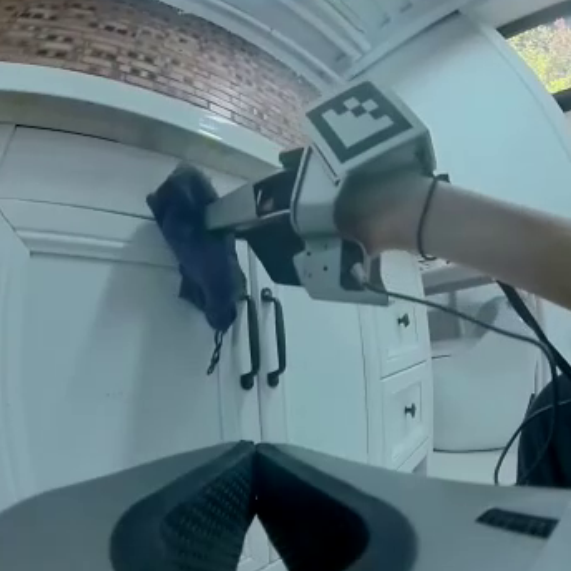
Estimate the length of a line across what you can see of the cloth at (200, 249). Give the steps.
True span: about 15.6 cm
Edges: (172, 171), (228, 327)
Span in pixels = sqrt((228 - 172)^2 + (327 - 171)^2) = 166 px
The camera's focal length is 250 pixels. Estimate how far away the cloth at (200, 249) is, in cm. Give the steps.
Distance = focal length * true span / span in pixels = 250 * 15.6 / 166 = 23.5 cm
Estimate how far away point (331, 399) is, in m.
0.383
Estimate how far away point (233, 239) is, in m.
0.233
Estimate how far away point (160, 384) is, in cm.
24.1
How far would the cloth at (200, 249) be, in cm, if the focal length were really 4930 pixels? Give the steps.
Distance = focal length * true span / span in pixels = 4930 * 15.6 / 166 = 463.3 cm
